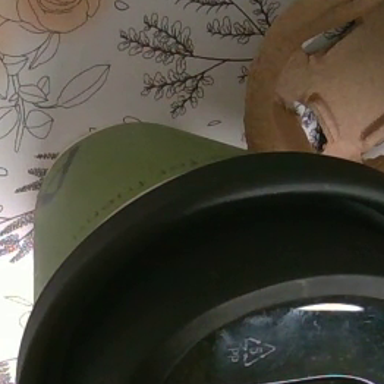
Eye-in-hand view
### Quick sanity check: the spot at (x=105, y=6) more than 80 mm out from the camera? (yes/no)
Yes.

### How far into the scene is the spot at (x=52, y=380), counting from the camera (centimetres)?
9.1

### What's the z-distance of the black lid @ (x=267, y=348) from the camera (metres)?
0.088

